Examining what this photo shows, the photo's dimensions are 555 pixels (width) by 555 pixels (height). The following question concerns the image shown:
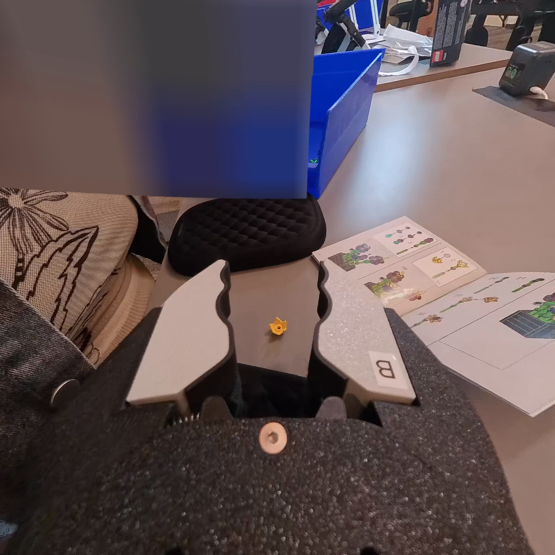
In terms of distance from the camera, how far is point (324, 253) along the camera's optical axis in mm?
241

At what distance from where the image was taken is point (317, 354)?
0.073m

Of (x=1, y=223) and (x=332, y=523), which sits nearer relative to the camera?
(x=332, y=523)

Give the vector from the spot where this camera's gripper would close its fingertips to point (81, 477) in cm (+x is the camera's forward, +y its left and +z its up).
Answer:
(-9.7, 3.8, -4.9)

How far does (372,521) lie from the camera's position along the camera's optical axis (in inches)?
1.56

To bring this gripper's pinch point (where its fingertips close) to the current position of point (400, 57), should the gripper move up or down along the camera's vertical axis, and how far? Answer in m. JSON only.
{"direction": "up", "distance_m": 0.580}

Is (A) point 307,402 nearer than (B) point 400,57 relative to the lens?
Yes

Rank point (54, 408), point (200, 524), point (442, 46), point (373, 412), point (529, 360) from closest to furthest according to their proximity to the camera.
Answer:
point (200, 524)
point (373, 412)
point (529, 360)
point (54, 408)
point (442, 46)

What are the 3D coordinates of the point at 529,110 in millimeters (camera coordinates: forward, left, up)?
(383, -414, 274)

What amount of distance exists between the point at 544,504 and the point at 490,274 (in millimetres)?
155

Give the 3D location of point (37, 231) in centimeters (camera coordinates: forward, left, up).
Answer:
(15.5, 16.0, 3.0)

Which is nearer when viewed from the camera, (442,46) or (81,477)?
(81,477)

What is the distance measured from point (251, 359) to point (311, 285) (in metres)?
0.087

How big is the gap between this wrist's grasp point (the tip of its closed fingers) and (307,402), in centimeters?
9.0

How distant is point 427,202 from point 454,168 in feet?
0.291

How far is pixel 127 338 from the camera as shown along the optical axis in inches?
3.05

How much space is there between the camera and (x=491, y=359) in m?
0.115

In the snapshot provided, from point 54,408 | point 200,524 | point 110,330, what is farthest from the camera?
point 110,330

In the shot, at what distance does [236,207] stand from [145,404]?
0.262 metres

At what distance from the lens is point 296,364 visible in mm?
178

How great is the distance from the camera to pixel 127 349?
2.89 inches

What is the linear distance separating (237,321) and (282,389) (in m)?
0.077

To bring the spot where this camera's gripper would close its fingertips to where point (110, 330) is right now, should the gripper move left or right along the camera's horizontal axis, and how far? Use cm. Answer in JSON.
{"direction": "left", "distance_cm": 15.0}

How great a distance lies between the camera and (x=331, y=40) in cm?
66.9

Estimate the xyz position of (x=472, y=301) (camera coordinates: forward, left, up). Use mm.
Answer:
(165, -138, -17)

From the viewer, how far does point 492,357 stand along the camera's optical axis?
11.5cm
